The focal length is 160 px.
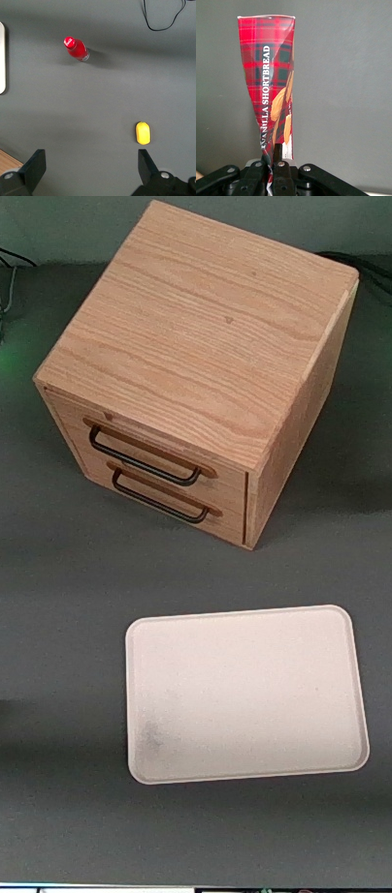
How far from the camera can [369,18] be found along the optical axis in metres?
0.359

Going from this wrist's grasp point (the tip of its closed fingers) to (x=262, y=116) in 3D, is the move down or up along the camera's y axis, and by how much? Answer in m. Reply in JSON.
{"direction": "up", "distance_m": 0.042}

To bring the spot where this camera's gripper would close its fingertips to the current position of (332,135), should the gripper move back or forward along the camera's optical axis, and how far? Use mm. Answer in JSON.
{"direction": "forward", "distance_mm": 215}

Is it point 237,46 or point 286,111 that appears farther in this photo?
point 237,46

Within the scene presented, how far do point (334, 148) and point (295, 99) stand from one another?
14.6cm

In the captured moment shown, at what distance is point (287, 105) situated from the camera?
14.9 centimetres

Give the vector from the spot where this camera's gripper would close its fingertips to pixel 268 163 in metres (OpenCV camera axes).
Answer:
(0.003, -0.006, -0.045)

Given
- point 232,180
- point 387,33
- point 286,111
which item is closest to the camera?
point 232,180

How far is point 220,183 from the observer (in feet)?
0.305

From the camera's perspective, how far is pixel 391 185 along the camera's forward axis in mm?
365

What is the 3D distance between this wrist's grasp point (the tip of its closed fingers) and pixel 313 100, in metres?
0.232

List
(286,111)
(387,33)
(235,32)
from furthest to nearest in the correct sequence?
(235,32) → (387,33) → (286,111)

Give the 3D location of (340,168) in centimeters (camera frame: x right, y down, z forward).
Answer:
(10.9, 16.7, 37.6)

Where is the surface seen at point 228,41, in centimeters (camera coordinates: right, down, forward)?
(-16.9, -14.6, 39.6)

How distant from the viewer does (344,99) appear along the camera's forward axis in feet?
1.216

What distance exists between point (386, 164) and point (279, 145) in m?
0.325

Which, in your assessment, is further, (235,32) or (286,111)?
(235,32)

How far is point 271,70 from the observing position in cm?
10.6

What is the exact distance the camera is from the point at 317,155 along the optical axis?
1.251 ft

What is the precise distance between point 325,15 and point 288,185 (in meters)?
0.376

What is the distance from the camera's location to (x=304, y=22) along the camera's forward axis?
0.374 meters

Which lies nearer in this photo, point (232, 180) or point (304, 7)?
point (232, 180)

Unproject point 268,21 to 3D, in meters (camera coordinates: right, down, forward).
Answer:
(-0.016, -0.049, 0.100)

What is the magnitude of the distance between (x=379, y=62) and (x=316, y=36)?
0.150 metres

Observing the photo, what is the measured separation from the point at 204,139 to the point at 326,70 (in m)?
0.366

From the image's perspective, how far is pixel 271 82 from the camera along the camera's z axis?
107mm

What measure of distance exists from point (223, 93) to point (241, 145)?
5.68 inches
